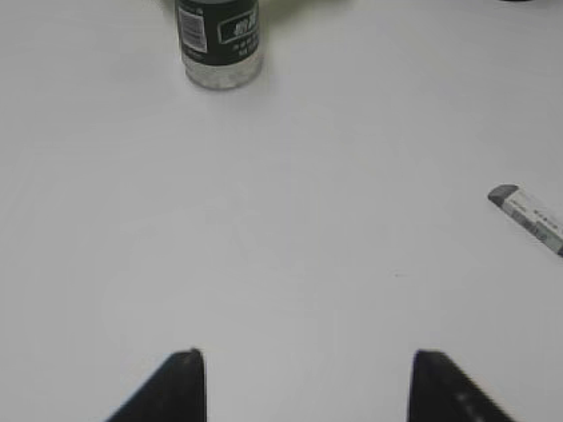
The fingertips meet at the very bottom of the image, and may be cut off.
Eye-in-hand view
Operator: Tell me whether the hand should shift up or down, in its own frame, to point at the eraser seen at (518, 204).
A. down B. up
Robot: A.
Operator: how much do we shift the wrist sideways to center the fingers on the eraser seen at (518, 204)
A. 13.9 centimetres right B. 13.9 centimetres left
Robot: A.
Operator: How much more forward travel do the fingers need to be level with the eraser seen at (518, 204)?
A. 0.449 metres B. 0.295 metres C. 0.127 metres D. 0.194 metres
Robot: B.
